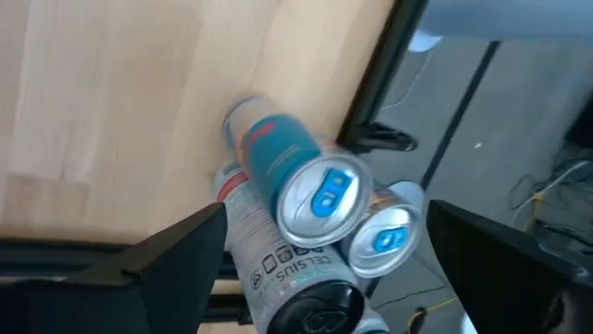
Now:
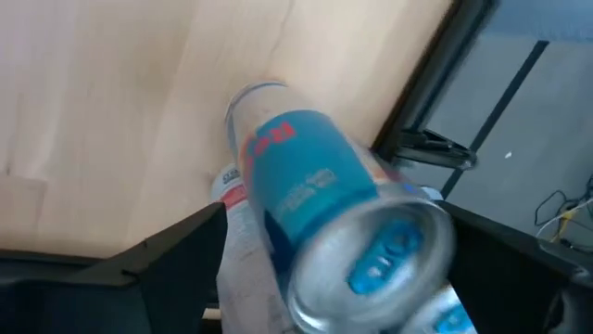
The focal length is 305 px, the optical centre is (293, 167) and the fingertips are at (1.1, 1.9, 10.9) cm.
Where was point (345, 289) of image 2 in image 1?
[311, 215]
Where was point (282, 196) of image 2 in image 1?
[269, 164]
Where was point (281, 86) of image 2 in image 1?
[262, 98]
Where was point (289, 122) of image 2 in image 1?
[270, 122]
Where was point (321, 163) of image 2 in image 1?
[290, 142]
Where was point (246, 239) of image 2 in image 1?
[245, 208]
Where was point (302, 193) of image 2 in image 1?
[280, 161]
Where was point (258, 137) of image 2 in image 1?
[251, 134]
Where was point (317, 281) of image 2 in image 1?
[293, 213]
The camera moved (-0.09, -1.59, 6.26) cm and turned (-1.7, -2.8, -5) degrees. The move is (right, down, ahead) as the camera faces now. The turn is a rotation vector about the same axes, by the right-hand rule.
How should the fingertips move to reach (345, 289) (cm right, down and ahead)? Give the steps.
Match in image 1: (311, 215)
Lens distortion: small
With the camera's turn undone = (311, 215) rotated by (1.7, 2.8, 5) degrees = (322, 208)
Disparity in y = 208 - 289 = -81 px
Pixels from centre = 208 - 167 = 41 px
Depth = (focal length · move down - pixels from centre · move ahead) / disparity = (305 · (-1.59) - 41 · 6.26) / (-81) = (-484.95 - 256.66) / (-81) = -741.61 / (-81) = 9.2 cm
Right of the camera = (x - centre x) · depth / focal length = (345 - 293) · 9.2 / 305 = 1.6 cm
Down from the camera = (y - centre y) · depth / focal length = (289 - 167) · 9.2 / 305 = 3.7 cm
Offset = (right, down, depth) - fingertips = (1.6, 3.7, 9.2) - (1.1, 1.9, 10.9) = (0.5, 1.8, -1.7) cm
If I closed now, would that point be between the fingertips? maybe
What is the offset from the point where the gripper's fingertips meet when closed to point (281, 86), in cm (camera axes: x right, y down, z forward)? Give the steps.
Match in image 1: (262, 98)
Lens distortion: small
With the camera's turn undone = (262, 98) rotated by (1.7, 2.8, 5) degrees = (283, 87)
Disparity in x = 283 - 281 = 2 px, too small to triangulate
Depth ≈ 17.9 cm
Right of the camera = (x - centre x) · depth / focal length = (281 - 293) · 17.9 / 305 = -0.7 cm
Down from the camera = (y - centre y) · depth / focal length = (86 - 167) · 17.9 / 305 = -4.8 cm
Offset = (right, down, depth) - fingertips = (-0.7, -4.8, 17.9) - (1.1, 1.9, 10.9) = (-1.8, -6.7, 7.0) cm
If I closed now, would that point be between the fingertips? no
